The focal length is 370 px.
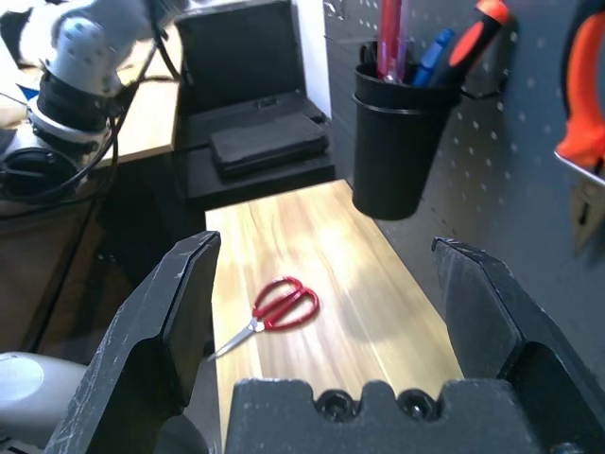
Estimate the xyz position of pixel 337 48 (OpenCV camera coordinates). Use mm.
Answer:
(73, -303, 622)

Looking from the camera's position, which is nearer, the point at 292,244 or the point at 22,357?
the point at 22,357

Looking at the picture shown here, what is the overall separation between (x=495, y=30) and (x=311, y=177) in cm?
81.6

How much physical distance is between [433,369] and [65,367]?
0.440m

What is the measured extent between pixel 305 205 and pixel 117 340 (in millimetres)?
657

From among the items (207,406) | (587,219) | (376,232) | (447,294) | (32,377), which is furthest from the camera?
(207,406)

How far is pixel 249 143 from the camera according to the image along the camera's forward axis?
1113 millimetres

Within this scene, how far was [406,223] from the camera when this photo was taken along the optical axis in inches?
20.33

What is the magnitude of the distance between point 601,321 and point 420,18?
0.298m

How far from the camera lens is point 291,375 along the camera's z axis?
43.5 cm

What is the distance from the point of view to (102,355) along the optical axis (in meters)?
0.072

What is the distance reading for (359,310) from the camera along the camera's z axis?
1.642 feet

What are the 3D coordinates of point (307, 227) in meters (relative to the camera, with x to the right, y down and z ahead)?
(0.023, -0.004, 0.667)

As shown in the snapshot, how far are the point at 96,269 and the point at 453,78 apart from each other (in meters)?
1.670

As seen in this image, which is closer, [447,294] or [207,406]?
[447,294]

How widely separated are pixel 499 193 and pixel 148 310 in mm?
310

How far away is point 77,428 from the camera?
6.0 centimetres

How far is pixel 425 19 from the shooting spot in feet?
1.141

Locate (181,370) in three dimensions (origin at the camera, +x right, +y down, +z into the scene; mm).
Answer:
(-26, 32, 85)

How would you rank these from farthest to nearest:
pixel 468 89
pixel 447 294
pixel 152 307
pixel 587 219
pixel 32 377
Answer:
pixel 32 377
pixel 468 89
pixel 587 219
pixel 447 294
pixel 152 307

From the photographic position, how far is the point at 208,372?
1140 millimetres

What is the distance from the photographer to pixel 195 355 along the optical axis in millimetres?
95

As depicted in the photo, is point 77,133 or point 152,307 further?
point 77,133
